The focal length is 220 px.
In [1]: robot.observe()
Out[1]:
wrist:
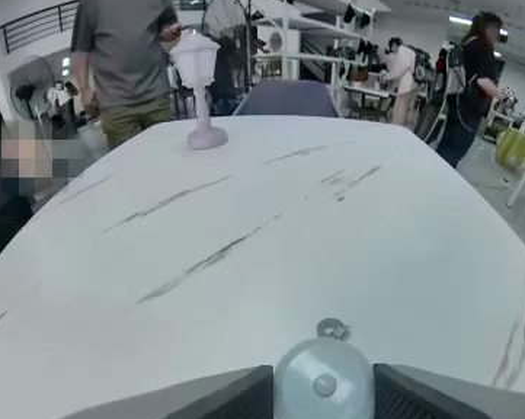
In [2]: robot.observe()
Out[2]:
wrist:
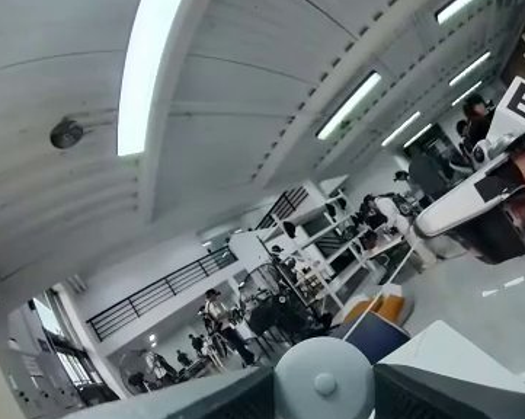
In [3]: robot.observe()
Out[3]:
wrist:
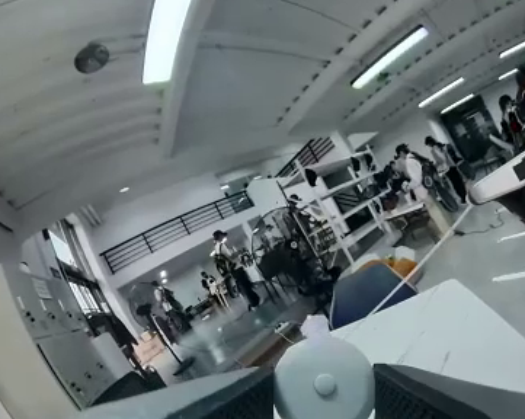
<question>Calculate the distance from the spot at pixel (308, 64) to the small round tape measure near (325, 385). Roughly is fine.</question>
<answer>318 cm</answer>
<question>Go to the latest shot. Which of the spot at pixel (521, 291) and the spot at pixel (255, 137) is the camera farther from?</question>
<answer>the spot at pixel (255, 137)</answer>
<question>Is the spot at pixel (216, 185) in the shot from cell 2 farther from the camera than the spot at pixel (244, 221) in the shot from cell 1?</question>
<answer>yes</answer>
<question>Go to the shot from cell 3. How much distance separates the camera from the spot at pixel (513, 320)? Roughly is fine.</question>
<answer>68 cm</answer>
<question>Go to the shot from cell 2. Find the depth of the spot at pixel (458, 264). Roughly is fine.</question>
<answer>196 cm</answer>
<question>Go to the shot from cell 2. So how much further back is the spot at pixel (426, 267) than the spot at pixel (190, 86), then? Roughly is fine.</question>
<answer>80 cm</answer>
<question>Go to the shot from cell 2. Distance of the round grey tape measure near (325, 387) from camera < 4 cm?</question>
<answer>no</answer>
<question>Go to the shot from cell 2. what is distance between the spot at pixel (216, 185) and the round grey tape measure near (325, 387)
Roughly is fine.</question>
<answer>347 cm</answer>
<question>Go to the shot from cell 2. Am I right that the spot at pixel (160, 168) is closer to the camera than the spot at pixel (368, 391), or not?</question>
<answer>no</answer>
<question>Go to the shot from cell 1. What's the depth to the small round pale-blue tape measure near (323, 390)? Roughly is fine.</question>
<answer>7 cm</answer>
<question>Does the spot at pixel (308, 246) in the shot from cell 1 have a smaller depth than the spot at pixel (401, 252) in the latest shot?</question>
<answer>yes</answer>
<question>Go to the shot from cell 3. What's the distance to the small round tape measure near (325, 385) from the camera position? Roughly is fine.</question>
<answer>7 cm</answer>
